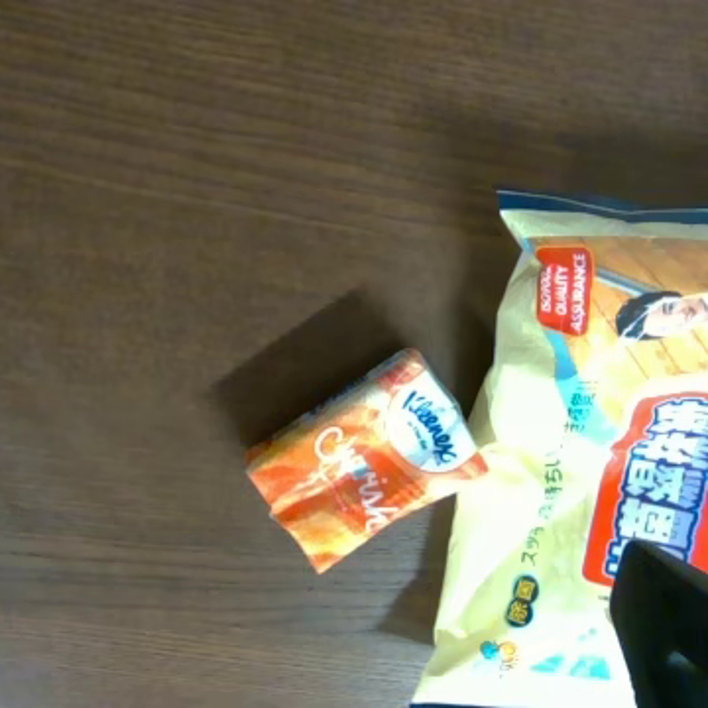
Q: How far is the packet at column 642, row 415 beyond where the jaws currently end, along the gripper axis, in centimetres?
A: 12.0cm along the approach axis.
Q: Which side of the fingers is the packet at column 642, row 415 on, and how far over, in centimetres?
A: 11.9cm to the right, roughly.
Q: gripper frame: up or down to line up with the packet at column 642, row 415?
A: The gripper should go down.
